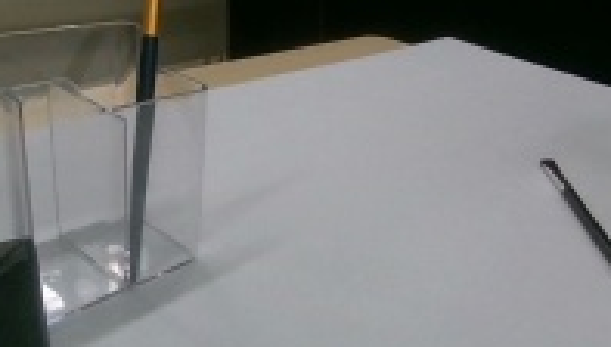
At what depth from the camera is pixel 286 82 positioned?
584mm

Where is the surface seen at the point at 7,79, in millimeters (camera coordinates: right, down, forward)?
(-120, -38, 274)

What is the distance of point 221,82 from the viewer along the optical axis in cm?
62.9

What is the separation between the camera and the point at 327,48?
0.778m

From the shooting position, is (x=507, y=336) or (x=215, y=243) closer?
(x=507, y=336)

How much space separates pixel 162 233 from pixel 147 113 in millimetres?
60

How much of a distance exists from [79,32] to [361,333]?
17.8 cm

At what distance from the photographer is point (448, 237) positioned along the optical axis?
37.0cm

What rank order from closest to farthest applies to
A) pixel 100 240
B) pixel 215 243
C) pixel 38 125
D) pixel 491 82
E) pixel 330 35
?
pixel 38 125 → pixel 100 240 → pixel 215 243 → pixel 491 82 → pixel 330 35

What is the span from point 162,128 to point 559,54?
113.8 cm

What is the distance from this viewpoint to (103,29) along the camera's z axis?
30.4cm

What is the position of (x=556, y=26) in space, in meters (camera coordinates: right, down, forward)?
(0.464, -0.271, 1.258)

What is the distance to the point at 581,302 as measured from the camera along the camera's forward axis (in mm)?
324

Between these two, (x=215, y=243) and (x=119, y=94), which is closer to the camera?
(x=119, y=94)

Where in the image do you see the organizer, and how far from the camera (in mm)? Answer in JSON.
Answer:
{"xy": [7, 156], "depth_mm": 228}

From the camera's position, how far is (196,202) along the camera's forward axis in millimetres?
306

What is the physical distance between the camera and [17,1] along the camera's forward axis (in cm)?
158.0

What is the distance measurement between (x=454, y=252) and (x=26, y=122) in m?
0.222
